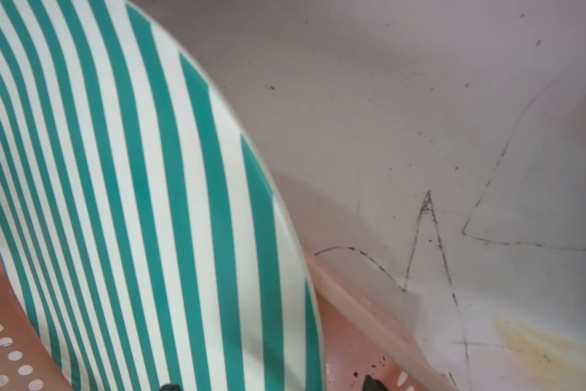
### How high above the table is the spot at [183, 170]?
Its height is 86 millimetres.

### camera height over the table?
It's 172 millimetres up.

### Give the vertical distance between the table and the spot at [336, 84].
It's 0 millimetres up.

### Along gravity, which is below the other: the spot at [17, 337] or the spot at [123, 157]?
The spot at [17, 337] is lower.

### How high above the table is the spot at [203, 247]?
Its height is 77 millimetres.

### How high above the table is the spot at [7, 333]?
Its height is 20 millimetres.

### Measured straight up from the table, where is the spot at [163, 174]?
It's 83 millimetres up.

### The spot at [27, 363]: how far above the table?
It's 19 millimetres up.

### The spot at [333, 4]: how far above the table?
Its height is 0 millimetres.

